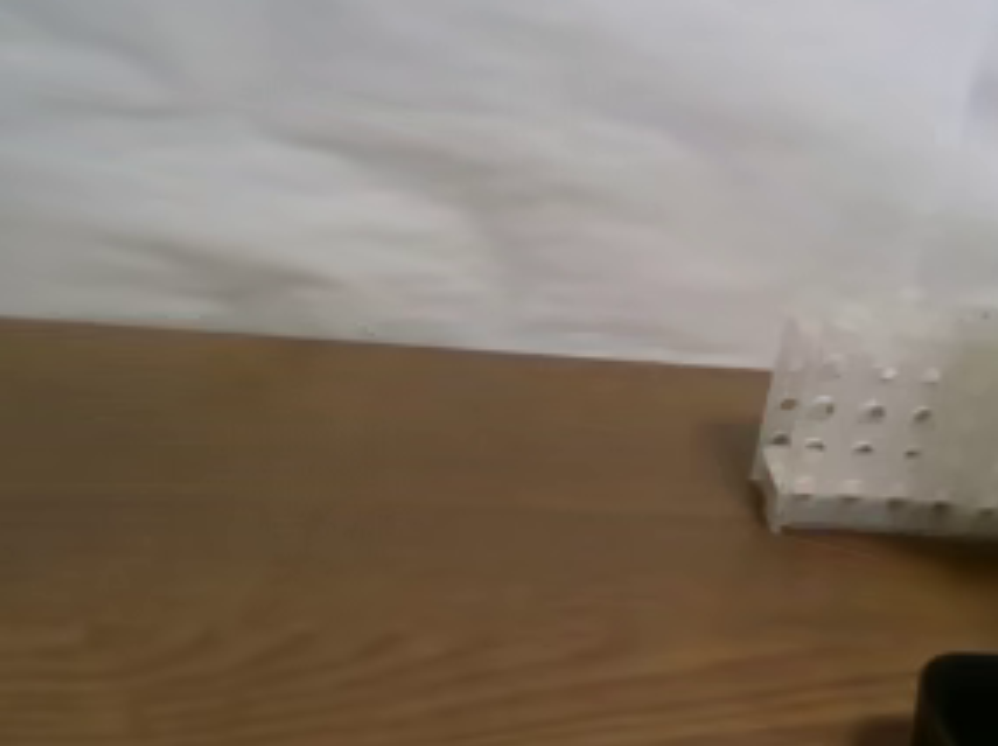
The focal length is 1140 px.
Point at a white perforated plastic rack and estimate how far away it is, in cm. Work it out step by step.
Location: (929, 439)
Edges: (964, 538), (978, 311)
Size in the image = √((978 - 964)² + (538 - 311)²) = 227 px
Physical size ≈ 10.2 cm
Depth = focal length × physical size / size in the image = 1140 × 10.2 / 227 = 51.2 cm
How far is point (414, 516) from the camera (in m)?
0.482
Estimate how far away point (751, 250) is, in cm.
63.0
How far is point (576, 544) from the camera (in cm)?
48.0
